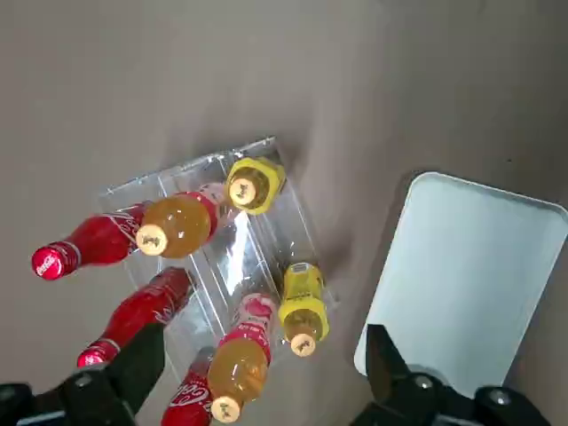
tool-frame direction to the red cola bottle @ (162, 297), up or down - Down.
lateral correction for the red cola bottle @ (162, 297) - Left.
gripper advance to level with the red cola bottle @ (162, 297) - 23.2 centimeters.
